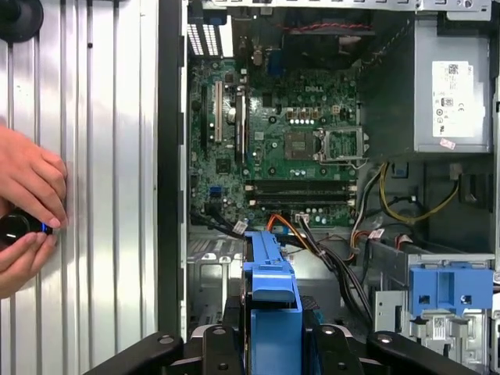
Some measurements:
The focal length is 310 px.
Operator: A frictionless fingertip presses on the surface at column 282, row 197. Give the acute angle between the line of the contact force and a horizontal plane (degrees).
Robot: 86
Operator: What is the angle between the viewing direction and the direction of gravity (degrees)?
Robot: 1
